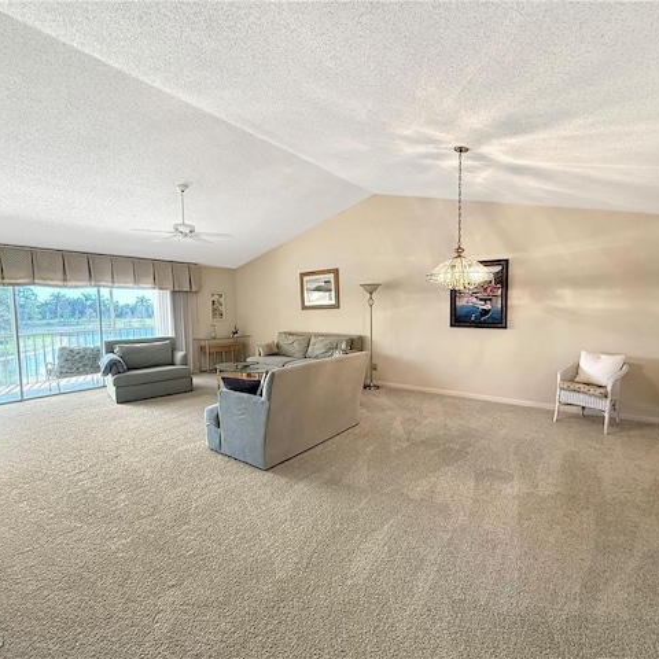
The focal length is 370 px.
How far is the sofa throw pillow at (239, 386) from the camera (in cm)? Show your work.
Opposite edges: (222, 383), (260, 386)
True size: about 34.0 cm
Apparent size = sqrt((260 - 222)^2 + (386 - 383)^2) = 38 px
Depth = focal length * true size / apparent size = 370 * 34.0 / 38 = 331.1 cm
